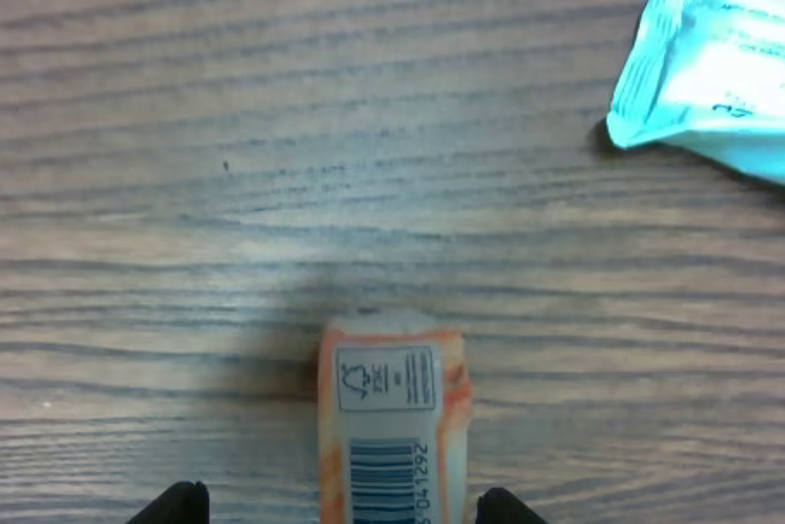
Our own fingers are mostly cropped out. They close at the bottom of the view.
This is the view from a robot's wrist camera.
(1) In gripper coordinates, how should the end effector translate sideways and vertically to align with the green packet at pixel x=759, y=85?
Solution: It's 9.7 cm right and 6.5 cm up.
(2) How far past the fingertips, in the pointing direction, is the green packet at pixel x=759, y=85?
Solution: 6.9 cm in the pointing direction.
